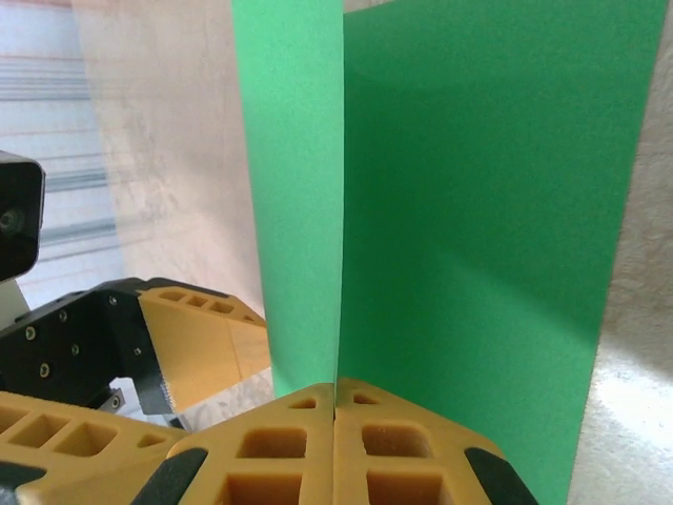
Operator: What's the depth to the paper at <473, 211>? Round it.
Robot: 4 inches.
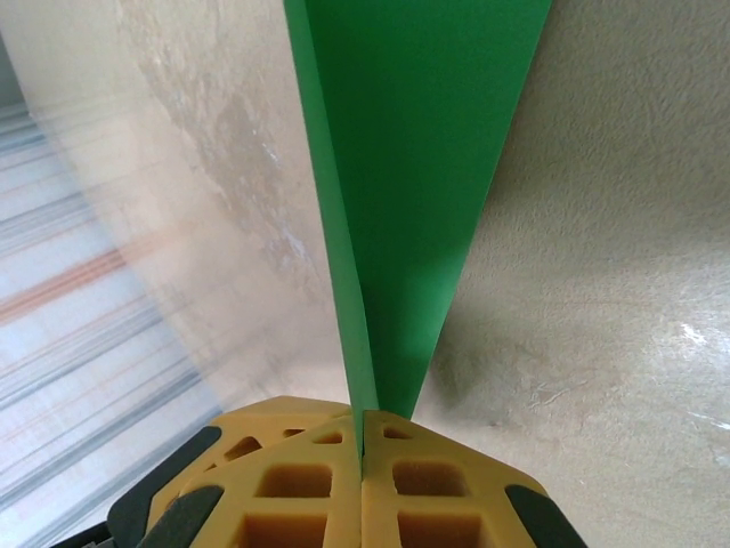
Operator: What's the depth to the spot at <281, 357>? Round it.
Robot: 12 inches.
